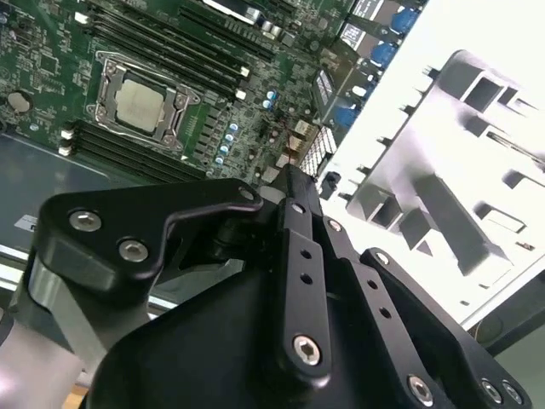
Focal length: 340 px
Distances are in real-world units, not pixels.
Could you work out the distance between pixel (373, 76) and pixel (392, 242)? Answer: Around 28.2 centimetres.
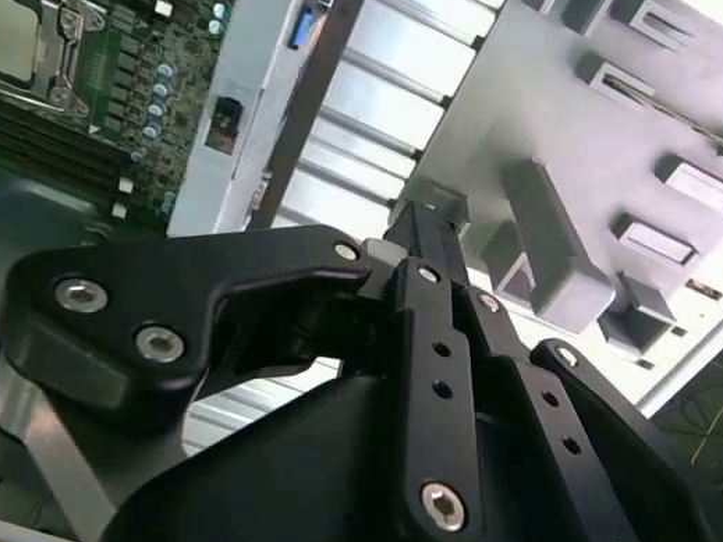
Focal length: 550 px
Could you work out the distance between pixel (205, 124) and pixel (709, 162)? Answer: Around 31.8 centimetres.
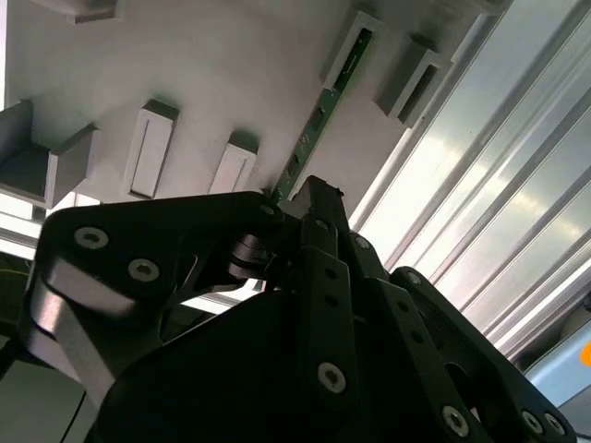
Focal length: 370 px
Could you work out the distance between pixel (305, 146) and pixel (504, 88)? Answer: Around 11.7 centimetres.
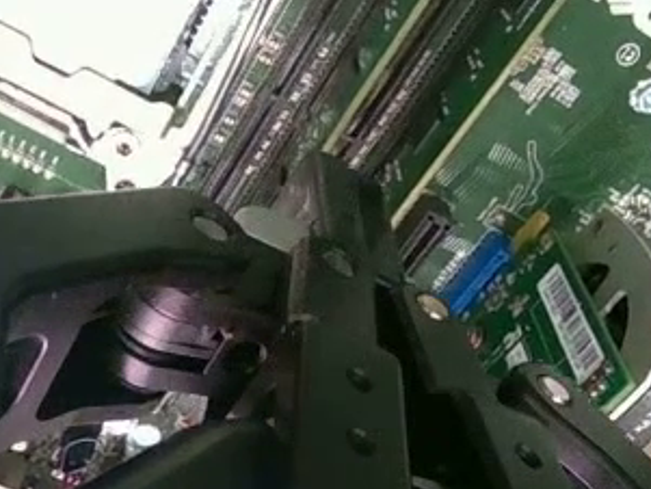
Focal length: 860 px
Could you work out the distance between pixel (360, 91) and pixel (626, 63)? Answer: Around 5.9 centimetres.
